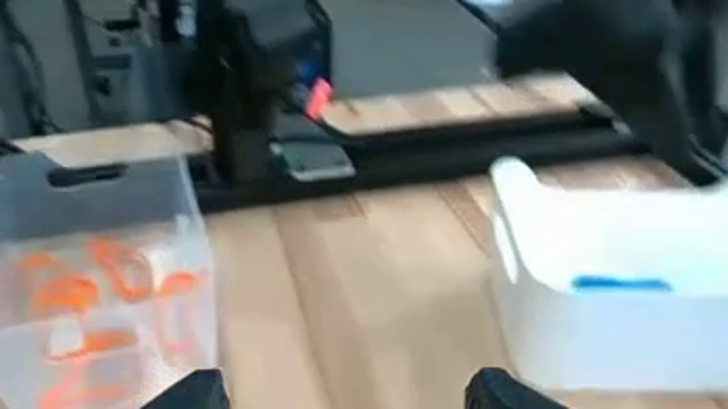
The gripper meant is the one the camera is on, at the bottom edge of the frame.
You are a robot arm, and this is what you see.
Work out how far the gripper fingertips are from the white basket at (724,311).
12.3 in.
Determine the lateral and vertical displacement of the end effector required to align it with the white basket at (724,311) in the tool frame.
8.1 in right; 3.0 in down.
